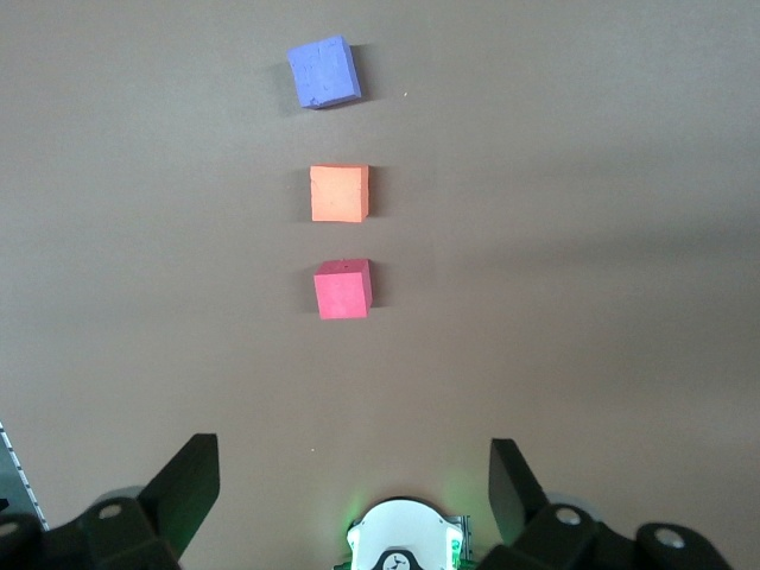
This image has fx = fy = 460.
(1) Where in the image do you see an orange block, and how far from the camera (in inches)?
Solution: (x=340, y=192), 20.7 inches
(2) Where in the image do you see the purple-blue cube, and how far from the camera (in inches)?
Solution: (x=323, y=73), 19.1 inches
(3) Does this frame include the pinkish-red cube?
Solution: yes
